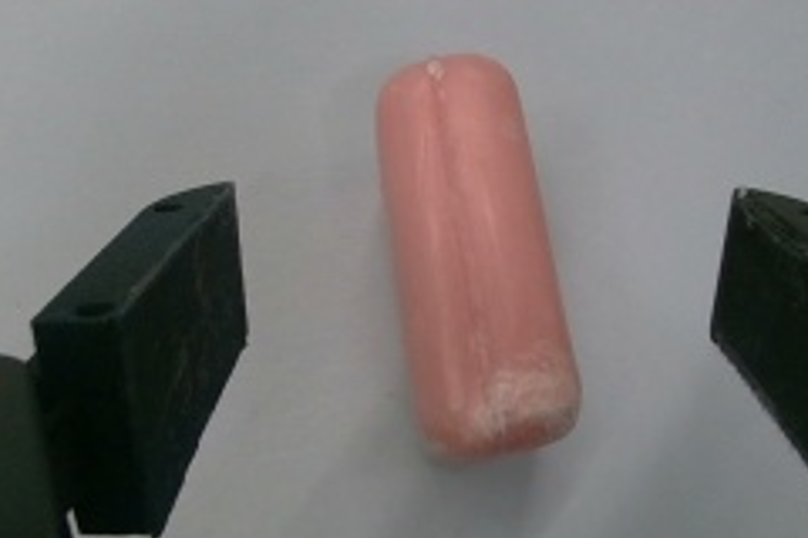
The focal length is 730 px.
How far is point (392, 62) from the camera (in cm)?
20.5
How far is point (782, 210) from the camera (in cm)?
9.8
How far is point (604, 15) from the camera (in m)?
0.21
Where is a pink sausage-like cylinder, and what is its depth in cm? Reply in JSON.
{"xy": [479, 304], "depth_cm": 12.9}
